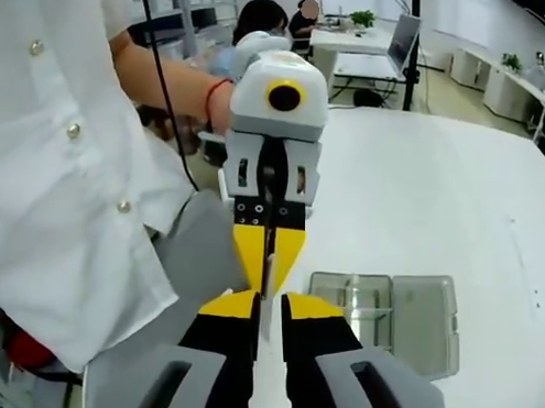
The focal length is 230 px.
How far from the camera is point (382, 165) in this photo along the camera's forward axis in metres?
0.506

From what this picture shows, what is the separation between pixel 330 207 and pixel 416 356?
1.024 ft

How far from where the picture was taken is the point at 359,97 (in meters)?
1.810

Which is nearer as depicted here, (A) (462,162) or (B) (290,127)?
(B) (290,127)

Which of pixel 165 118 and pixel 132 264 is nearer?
pixel 132 264

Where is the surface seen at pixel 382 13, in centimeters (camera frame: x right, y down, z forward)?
(216.3, -362.6, 298.2)

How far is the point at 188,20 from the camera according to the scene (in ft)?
4.801

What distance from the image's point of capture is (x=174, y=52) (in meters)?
1.539

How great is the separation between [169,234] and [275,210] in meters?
0.156

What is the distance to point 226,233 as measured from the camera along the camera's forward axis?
12.86 inches

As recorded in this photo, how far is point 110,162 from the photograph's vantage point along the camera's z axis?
0.544 feet

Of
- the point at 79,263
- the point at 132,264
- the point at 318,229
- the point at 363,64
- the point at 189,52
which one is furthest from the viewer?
the point at 189,52

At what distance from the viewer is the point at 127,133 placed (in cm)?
19.3

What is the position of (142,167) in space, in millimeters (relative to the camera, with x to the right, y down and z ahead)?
(-131, -35, 207)

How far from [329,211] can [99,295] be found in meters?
0.390

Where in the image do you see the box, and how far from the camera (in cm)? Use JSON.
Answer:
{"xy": [402, 321], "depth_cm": 25.6}

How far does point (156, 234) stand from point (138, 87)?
195mm

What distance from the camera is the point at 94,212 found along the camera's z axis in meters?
0.150
